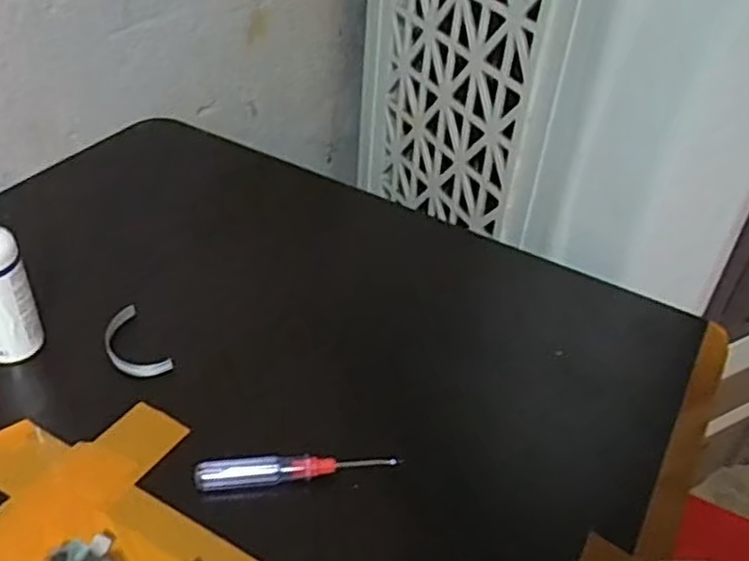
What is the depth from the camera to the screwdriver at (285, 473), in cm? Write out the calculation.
Edge pixels: (193, 478), (401, 461)
Actual span across the line of sight ~ 12.6 cm
Span in pixels = sqrt((401 - 193)**2 + (478 - 461)**2) = 209 px
Focal length ~ 720 px
Depth = focal length * actual span / span in pixels = 720 * 12.6 / 209 = 43.4 cm
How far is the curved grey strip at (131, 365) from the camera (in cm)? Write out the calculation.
Edge pixels: (118, 311), (162, 375)
Actual span across the line of sight ~ 5.4 cm
Span in pixels = sqrt((162 - 118)**2 + (375 - 311)**2) = 78 px
Depth = focal length * actual span / span in pixels = 720 * 5.4 / 78 = 49.8 cm
